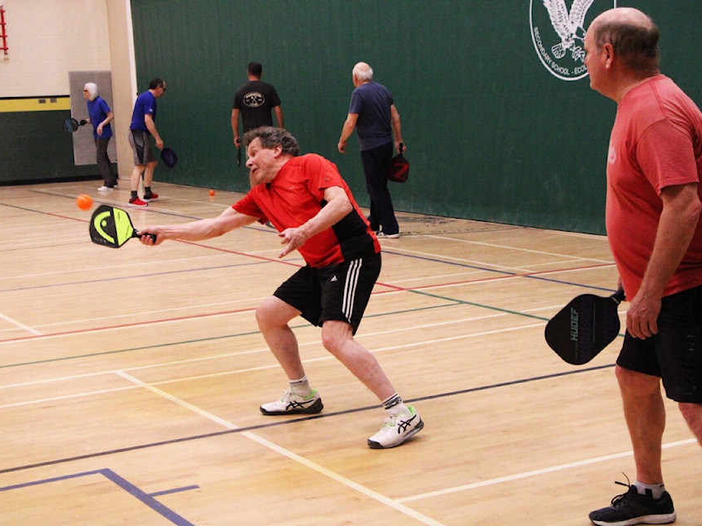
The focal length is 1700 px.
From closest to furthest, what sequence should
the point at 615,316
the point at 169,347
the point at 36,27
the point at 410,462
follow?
the point at 615,316, the point at 410,462, the point at 169,347, the point at 36,27

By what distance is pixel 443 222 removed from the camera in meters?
20.1

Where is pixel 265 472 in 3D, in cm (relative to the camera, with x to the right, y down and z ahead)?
(-34, 84, 681)

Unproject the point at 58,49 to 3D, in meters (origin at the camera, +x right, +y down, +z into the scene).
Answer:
(-5.52, -4.04, 32.15)

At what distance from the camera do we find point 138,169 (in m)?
24.5

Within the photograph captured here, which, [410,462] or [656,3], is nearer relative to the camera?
[410,462]

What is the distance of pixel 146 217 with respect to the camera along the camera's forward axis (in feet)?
72.8

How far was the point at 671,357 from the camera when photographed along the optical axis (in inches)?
197

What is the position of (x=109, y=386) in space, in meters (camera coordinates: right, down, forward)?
(-1.30, 0.67, 9.15)

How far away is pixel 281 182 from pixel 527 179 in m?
11.3

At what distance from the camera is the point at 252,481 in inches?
262

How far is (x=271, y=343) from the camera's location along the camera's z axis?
800 cm

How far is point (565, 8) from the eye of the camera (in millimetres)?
17381

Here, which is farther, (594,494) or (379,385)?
(379,385)

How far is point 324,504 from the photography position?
20.4 ft

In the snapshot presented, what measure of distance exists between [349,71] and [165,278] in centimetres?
872

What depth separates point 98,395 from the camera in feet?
29.1

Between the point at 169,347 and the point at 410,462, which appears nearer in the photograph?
the point at 410,462

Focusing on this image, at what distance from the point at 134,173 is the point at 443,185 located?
18.7 feet

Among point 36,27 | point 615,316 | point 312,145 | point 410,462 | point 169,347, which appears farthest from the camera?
point 36,27

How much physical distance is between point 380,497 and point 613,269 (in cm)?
813

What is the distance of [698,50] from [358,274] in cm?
879

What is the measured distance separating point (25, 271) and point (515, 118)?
19.5 ft
